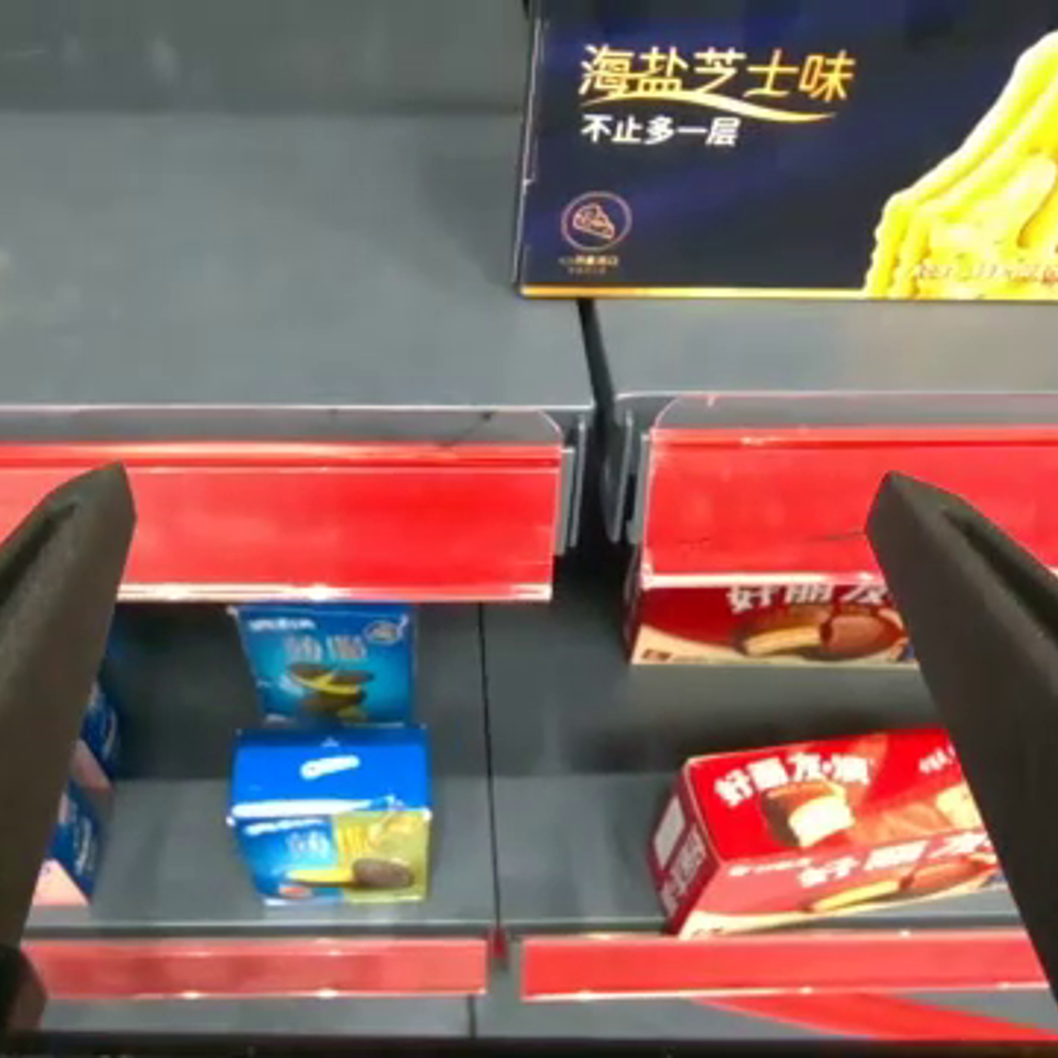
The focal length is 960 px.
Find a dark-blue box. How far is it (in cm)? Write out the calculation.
Location: (330, 792)
Edges: (230, 817), (430, 813)
Size in the image = sqrt((430 - 230)**2 + (817 - 813)**2) = 200 px
Physical size ~ 10.2 cm
Distance = focal length * physical size / size in the image = 960 * 10.2 / 200 = 49.0 cm
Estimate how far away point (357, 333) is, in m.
0.269
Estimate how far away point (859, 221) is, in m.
0.271
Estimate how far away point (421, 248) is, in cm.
29.4
